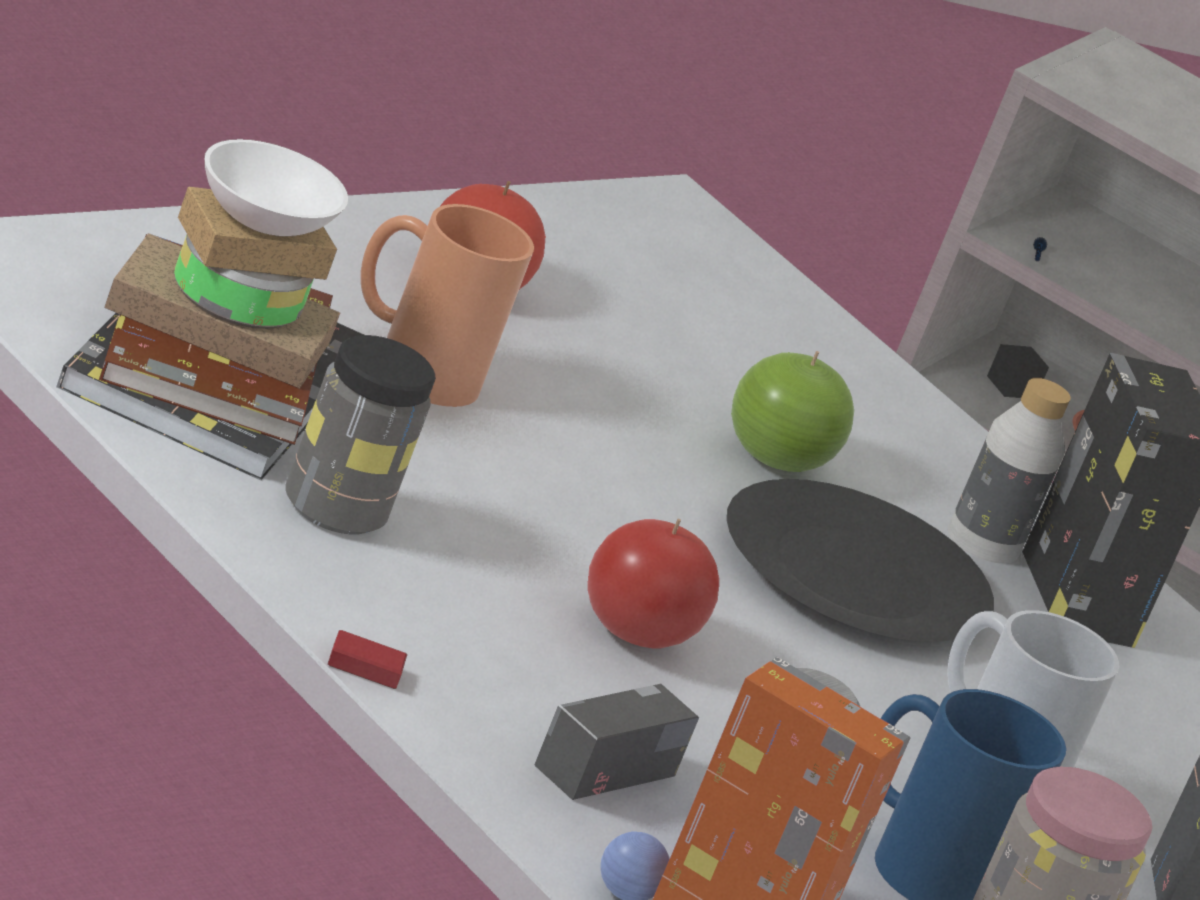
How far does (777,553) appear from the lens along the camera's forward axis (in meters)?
3.350

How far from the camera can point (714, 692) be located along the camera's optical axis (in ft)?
10.430

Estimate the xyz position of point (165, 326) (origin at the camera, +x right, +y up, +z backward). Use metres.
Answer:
(-0.274, 0.078, -3.265)

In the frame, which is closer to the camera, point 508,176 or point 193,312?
point 193,312

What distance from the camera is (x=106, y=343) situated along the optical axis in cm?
326.3

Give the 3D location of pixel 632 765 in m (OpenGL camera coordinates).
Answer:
(0.019, -0.185, -3.037)

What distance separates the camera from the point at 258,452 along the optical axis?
320.8 centimetres

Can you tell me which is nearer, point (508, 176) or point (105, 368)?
point (105, 368)

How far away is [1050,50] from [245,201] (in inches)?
136.88

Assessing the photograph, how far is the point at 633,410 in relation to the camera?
3467mm

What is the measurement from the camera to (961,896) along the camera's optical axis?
3.040m

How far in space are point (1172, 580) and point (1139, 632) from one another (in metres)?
1.226

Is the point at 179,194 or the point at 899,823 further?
the point at 179,194

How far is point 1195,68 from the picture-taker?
6695 millimetres

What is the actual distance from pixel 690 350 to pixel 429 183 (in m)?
2.084

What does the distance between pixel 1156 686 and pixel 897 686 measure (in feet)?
0.693

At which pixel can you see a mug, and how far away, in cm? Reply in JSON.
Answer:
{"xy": [961, 790], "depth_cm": 300.9}

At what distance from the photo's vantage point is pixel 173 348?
325.5cm
